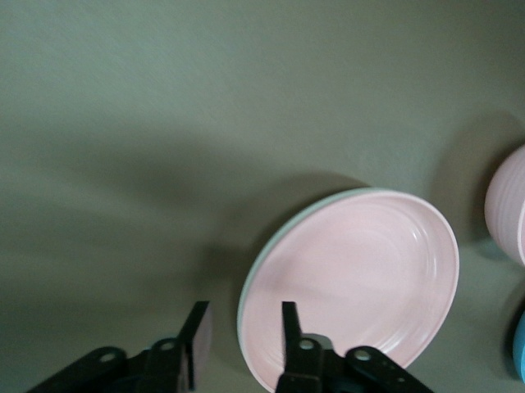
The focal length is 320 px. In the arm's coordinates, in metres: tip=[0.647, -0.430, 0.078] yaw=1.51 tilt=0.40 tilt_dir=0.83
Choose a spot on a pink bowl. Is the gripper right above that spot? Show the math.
Pink bowl: pixel (505, 192)
Going straight down, the gripper lands at: (216, 248)
Offset right in the image ≈ 0.253 m
Offset up in the image ≈ 0.023 m
Image right, in the arm's axes = (cos(yaw), sin(yaw)) = (cos(1.51), sin(1.51)) = (0.061, 0.998)
Image up, in the arm's axes = (-sin(yaw), cos(yaw)) = (-0.998, 0.061)
Move = offset right × image right + offset up × image up = 0.253 × (0.061, 0.998) + 0.023 × (-0.998, 0.061) = (-0.008, 0.254) m
New position = tip + move = (0.647, -0.430) + (-0.008, 0.254) = (0.639, -0.176) m
Length of the move = √((-0.008)² + 0.254²) = 0.254 m
Lined up (within 0.02 m)? 0.254 ≥ 0.02, so no
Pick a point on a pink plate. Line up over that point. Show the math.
Pink plate: pixel (365, 259)
Going straight down, the gripper lands at: (216, 248)
Offset right in the image ≈ 0.125 m
Offset up in the image ≈ -0.027 m
Image right, in the arm's axes = (cos(yaw), sin(yaw)) = (cos(1.51), sin(1.51)) = (0.061, 0.998)
Image up, in the arm's axes = (-sin(yaw), cos(yaw)) = (-0.998, 0.061)
Move = offset right × image right + offset up × image up = 0.125 × (0.061, 0.998) + (-0.027) × (-0.998, 0.061) = (0.035, 0.123) m
New position = tip + move = (0.647, -0.430) + (0.035, 0.123) = (0.682, -0.307) m
Length of the move = √(0.035² + 0.123²) = 0.128 m
Lined up to begin with (within 0.02 m)? 0.128 ≥ 0.02, so no
